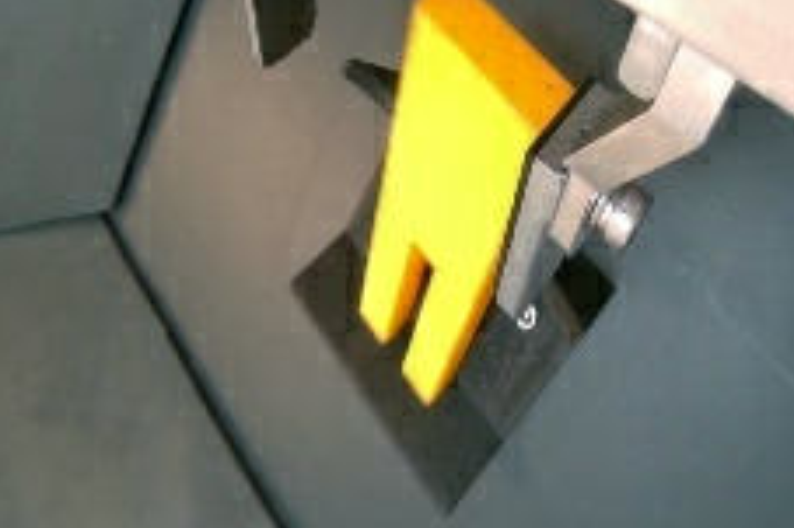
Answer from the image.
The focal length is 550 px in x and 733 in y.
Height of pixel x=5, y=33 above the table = 7.1 cm.
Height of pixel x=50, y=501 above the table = 8.2 cm.
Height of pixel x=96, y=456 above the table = 5.8 cm.
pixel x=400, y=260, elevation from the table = 5.7 cm.
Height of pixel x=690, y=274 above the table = 0.0 cm.
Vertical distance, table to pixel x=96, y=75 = 3.2 cm.
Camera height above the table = 26.4 cm.
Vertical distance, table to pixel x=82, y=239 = 1.8 cm.
